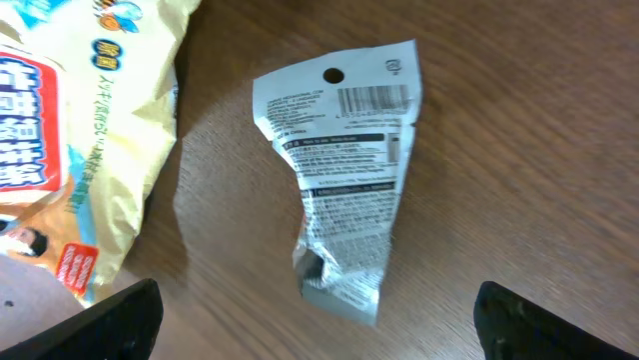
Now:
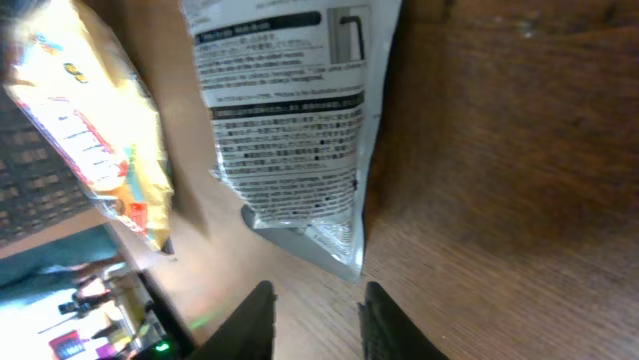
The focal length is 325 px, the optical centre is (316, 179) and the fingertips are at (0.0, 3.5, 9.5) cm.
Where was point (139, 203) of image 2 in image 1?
[84, 245]
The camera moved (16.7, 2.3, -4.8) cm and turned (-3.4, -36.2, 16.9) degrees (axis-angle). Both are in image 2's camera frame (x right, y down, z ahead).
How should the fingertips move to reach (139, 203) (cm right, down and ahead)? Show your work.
Same point in image 1: (84, 245)
Lens distortion: small
Without the rotation = (84, 245) rotated by (3.4, 36.2, -16.9) degrees = (339, 241)
Shift in x = 339 − 139 = 200 px
Pixels from centre = 339 − 316 = 23 px
Depth = (focal length × move right − pixels from centre × move ahead) ÷ shift = (325 × 16.7 − 23 × (-4.8)) ÷ 200 = (5427.5 − (-110.4)) ÷ 200 = 5537.9 ÷ 200 = 27.7 cm
Right of the camera = (x − centre x) × depth ÷ focal length = (139 − 316) × 27.7 ÷ 325 = -15.1 cm
Down from the camera = (y − centre y) × depth ÷ focal length = (203 − 179) × 27.7 ÷ 325 = 2.0 cm
Offset = (right, down, depth) − fingertips = (-15.1, 2.0, 27.7) − (0.0, 3.5, 9.5) = (-15.1, -1.5, 18.2) cm
Would closing now pinch that exact spot? no
